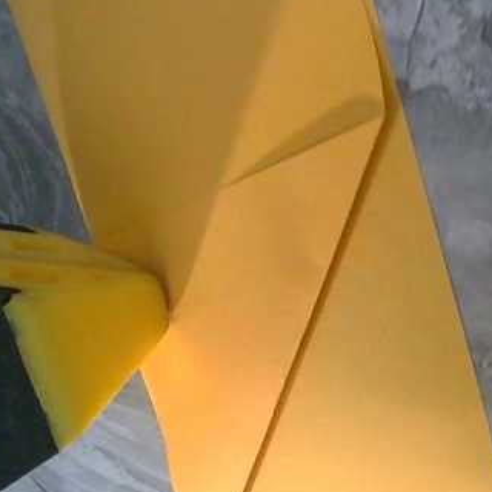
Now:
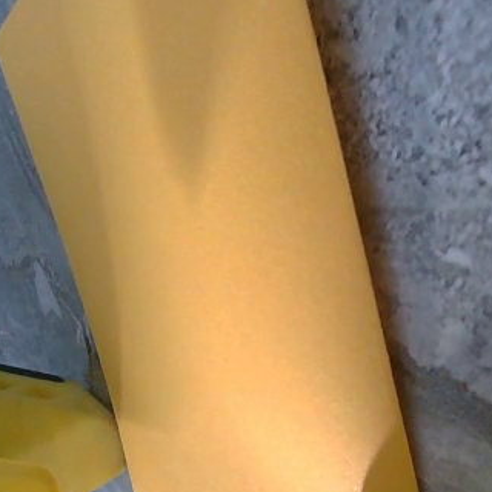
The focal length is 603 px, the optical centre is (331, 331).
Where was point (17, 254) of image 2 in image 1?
out of view
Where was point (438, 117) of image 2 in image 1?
out of view
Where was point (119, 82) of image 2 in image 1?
out of view
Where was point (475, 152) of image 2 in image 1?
out of view
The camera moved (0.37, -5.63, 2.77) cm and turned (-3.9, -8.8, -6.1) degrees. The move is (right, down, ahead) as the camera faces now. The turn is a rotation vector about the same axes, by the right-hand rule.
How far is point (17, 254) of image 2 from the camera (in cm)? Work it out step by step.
In image 1: out of view, so can't triangulate
Estimated depth: about 20.1 cm
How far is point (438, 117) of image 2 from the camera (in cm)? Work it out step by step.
In image 1: out of view, so can't triangulate
Estimated depth: about 6.0 cm
